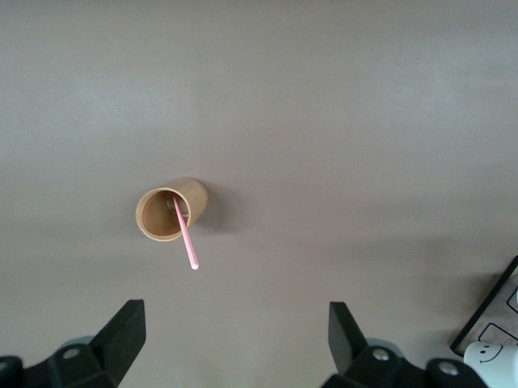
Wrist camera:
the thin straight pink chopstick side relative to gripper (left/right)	left
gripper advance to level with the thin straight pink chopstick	245 millimetres
